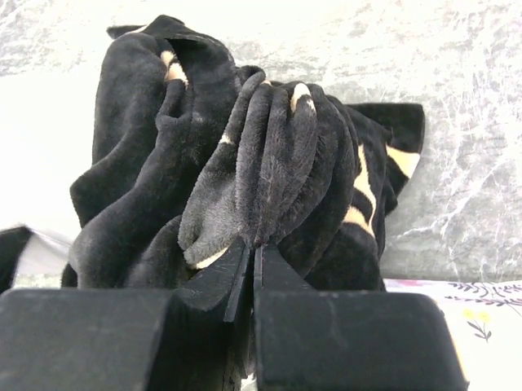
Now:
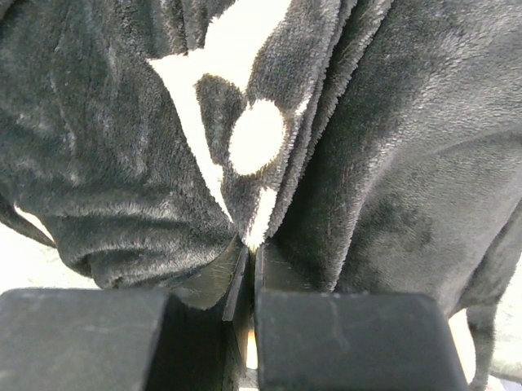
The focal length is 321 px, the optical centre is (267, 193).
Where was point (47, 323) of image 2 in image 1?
on the gripper
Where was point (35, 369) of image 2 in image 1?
on the gripper
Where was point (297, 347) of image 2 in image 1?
on the gripper
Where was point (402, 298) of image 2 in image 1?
on the gripper
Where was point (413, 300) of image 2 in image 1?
on the gripper
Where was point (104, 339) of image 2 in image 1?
on the gripper
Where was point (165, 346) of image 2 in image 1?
on the gripper
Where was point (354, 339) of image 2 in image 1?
on the gripper
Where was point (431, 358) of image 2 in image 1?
on the gripper
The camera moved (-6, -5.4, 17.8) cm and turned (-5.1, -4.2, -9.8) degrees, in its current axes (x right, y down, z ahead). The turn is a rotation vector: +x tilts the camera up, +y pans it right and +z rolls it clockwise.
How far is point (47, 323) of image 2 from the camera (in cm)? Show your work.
Same point in image 1: it moves with the camera, so can't triangulate
Depth ≈ 3.2 cm
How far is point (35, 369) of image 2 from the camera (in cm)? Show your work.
Same point in image 1: it moves with the camera, so can't triangulate
Depth ≈ 2.9 cm
